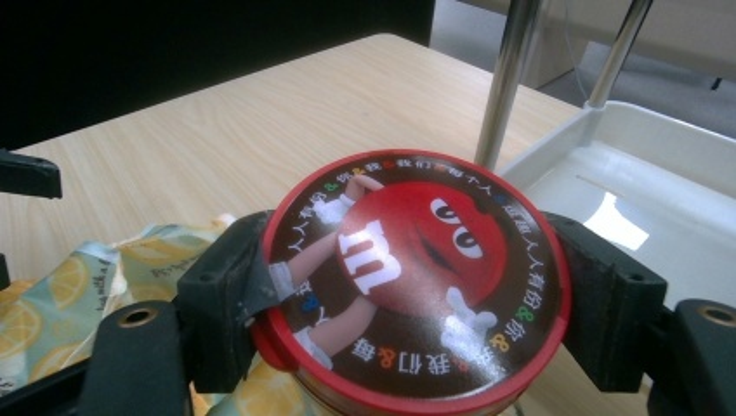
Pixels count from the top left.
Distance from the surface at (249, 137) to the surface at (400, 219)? Around 36.0 cm, point to point.
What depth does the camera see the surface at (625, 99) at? 172.2 cm or so.
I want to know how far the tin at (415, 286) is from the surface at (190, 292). ~4.1 cm
